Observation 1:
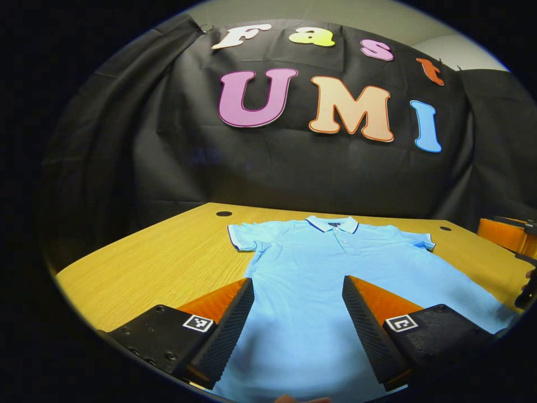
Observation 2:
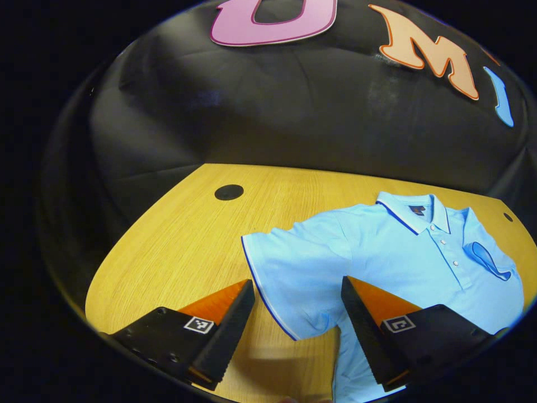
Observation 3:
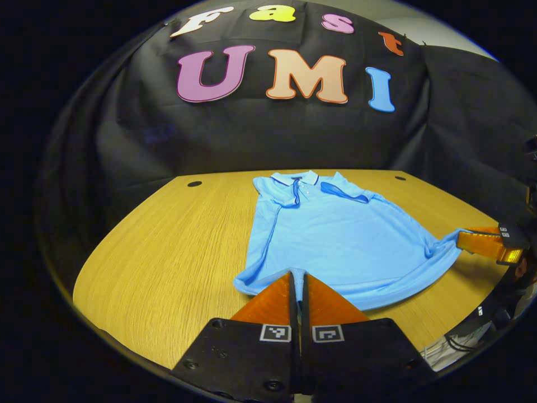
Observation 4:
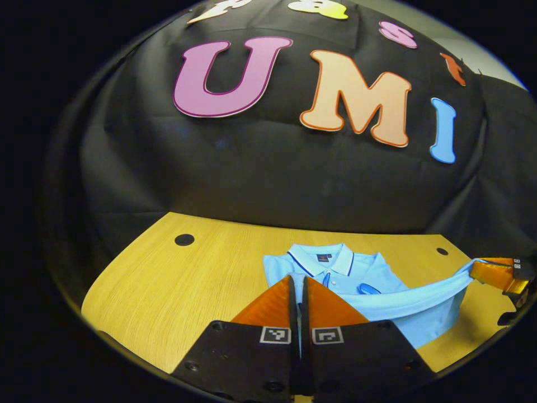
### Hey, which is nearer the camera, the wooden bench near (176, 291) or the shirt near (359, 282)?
The wooden bench

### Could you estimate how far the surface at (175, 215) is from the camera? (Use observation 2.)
Around 0.261 meters

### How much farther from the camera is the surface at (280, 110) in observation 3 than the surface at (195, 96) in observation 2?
0.286 meters

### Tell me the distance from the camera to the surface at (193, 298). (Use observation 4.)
Around 0.253 meters

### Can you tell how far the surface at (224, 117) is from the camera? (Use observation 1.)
Around 0.603 meters

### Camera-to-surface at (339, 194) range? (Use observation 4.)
Around 0.460 meters

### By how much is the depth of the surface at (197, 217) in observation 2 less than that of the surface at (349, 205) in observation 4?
0.216 meters

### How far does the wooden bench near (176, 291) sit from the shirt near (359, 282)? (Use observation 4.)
Around 0.367 meters

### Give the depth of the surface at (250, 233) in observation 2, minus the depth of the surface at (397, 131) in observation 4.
-0.138 meters

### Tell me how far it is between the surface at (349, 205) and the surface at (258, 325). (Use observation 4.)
Around 0.467 meters

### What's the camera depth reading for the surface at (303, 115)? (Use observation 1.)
Around 0.563 meters

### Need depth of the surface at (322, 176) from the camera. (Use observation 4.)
Around 0.440 meters

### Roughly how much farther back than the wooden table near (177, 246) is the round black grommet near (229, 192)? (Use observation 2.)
Around 0.112 meters

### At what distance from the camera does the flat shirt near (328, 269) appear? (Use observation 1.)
Around 0.265 meters

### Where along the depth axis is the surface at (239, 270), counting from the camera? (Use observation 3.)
Around 0.228 meters

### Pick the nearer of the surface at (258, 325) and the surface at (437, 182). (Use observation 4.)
The surface at (258, 325)

